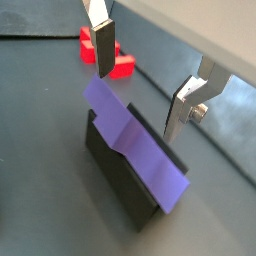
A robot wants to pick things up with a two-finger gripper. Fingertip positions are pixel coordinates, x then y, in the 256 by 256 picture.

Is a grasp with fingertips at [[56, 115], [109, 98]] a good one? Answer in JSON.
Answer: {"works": false, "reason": "off_balance"}

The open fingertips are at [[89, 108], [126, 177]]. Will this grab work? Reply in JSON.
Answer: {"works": true}

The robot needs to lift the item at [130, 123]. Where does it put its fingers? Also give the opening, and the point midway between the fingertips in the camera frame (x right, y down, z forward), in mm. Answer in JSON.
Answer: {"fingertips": [[84, 151], [144, 122]], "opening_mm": 82, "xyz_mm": [-6, 5, 170]}

